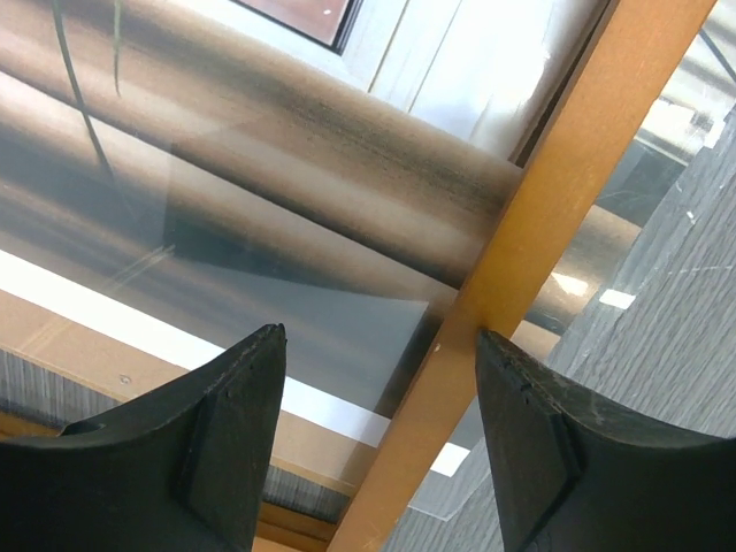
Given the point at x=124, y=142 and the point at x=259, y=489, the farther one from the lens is the point at x=124, y=142.
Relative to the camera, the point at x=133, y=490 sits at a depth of 6 cm.
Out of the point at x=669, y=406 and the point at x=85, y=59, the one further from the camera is the point at x=669, y=406.
